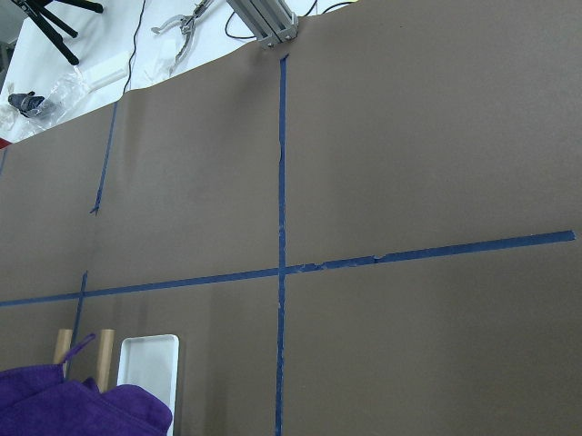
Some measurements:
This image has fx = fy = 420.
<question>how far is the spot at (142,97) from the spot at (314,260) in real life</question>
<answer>52.6 centimetres</answer>
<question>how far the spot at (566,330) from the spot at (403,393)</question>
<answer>16.5 centimetres</answer>
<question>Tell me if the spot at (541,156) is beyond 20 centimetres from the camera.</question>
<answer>Yep</answer>
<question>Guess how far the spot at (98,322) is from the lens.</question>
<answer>69.0 centimetres</answer>
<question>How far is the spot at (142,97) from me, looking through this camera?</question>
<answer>82.8 centimetres</answer>
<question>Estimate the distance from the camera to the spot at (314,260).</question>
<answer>53.1 centimetres</answer>
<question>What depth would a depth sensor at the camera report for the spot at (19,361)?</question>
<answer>75.9 centimetres</answer>
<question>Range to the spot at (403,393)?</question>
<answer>43.1 centimetres</answer>
